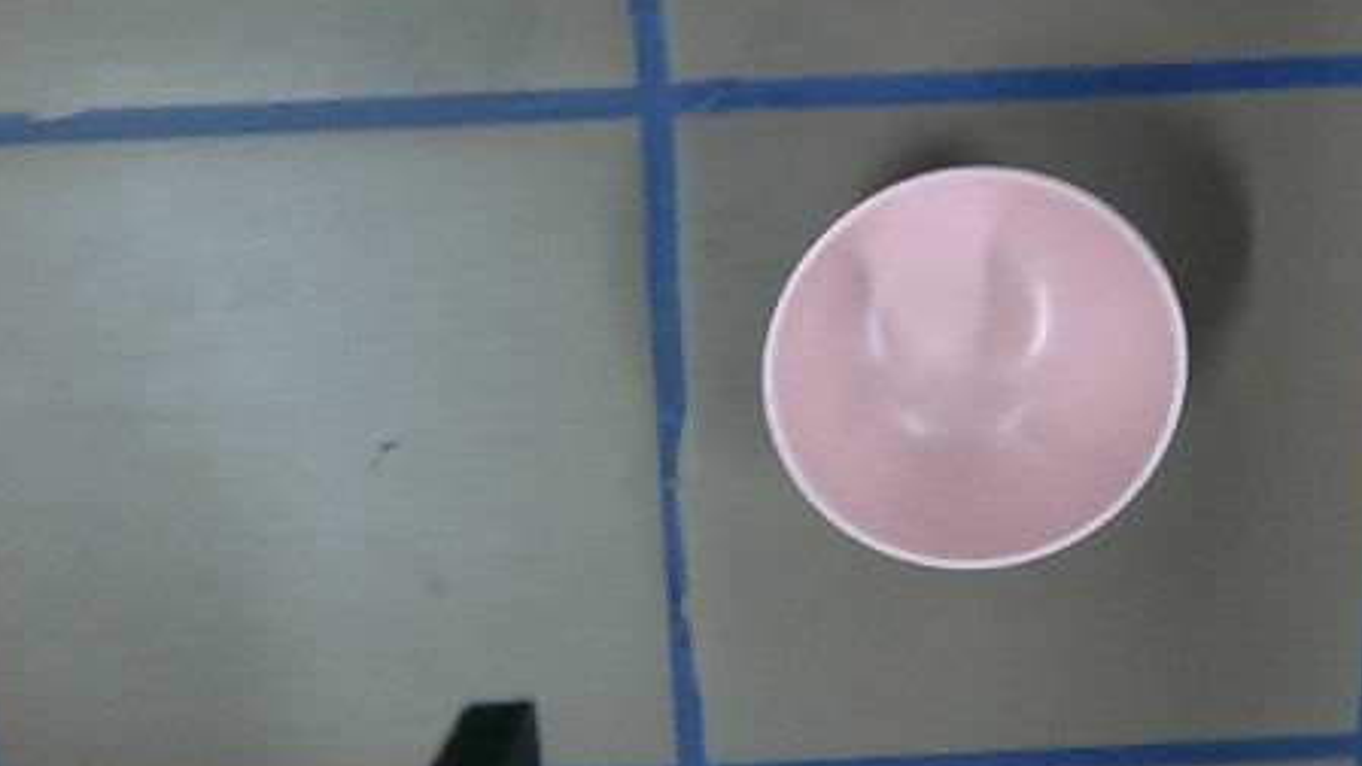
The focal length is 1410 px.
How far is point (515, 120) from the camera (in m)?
0.431
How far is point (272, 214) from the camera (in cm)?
43.6
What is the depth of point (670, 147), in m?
0.434
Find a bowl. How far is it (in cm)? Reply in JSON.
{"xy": [974, 369], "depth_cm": 45.3}
